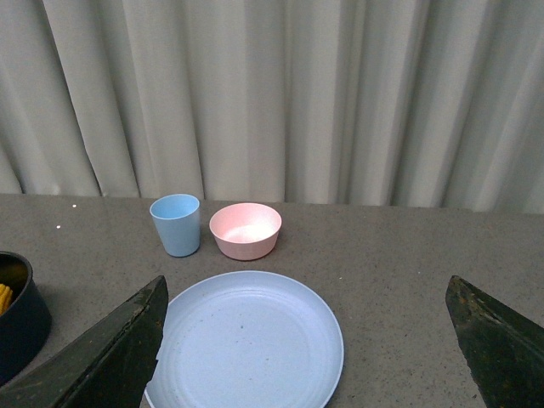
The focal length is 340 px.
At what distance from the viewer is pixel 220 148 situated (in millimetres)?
664

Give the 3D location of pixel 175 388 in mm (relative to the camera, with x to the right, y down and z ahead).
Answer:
(-101, 189, 351)

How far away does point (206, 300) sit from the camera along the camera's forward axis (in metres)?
0.450

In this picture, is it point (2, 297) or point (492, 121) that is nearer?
point (2, 297)

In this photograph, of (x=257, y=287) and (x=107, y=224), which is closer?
(x=257, y=287)

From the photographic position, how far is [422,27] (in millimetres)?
553

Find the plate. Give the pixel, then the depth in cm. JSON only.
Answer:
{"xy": [246, 344], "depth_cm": 40.1}

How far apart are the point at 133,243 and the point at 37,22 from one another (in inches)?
15.77

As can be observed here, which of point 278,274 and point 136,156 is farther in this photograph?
point 136,156

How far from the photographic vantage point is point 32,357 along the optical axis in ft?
1.304

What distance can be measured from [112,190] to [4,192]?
0.263 metres

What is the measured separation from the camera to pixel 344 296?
1.564ft

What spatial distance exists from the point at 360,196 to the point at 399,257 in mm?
200

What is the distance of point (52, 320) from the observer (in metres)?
0.445

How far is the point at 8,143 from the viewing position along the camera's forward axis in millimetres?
704

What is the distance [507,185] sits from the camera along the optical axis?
0.663 meters

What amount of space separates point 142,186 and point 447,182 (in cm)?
64.5

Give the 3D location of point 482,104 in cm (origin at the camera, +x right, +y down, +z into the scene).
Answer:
(38.5, -18.9, 61.5)
